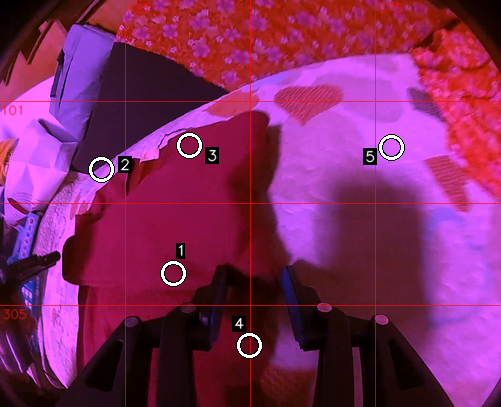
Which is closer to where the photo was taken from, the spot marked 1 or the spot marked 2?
The spot marked 1.
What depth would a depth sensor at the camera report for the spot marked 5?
~13.4 cm.
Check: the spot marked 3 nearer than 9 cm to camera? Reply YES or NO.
NO.
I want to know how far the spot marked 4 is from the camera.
~11.2 cm.
